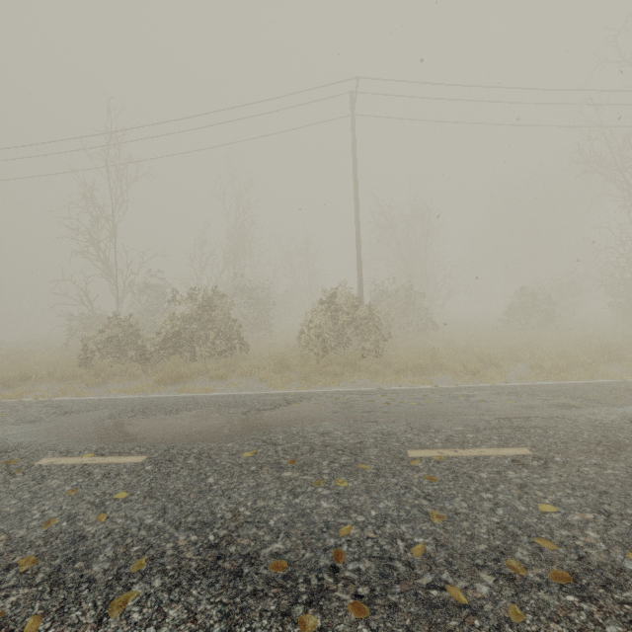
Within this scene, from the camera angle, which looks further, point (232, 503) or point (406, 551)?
point (232, 503)

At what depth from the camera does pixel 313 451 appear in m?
4.22

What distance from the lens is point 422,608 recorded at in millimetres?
2047

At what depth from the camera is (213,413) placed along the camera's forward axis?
6.12 m

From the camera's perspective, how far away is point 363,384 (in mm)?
8719

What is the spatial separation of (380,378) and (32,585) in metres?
7.72

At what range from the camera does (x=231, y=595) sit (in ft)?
7.22

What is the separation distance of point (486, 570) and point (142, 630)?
7.74 ft

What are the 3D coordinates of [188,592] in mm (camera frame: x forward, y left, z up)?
(2246, 909, -1962)

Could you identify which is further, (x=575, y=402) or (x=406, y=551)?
(x=575, y=402)

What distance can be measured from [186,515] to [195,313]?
409 inches

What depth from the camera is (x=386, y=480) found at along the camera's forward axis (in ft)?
11.4

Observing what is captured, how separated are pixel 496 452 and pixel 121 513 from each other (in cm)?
426

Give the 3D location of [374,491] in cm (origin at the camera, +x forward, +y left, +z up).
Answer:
(329, -61, -182)

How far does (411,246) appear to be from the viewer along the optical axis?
2745 centimetres

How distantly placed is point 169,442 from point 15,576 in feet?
7.56

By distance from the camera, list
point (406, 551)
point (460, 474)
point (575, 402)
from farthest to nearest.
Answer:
point (575, 402) → point (460, 474) → point (406, 551)

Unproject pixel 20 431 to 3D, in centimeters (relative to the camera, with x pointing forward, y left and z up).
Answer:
(558, 522, -203)

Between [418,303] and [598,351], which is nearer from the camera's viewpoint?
[598,351]

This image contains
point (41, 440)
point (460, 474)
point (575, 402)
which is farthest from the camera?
point (575, 402)

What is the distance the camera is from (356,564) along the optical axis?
7.88 ft
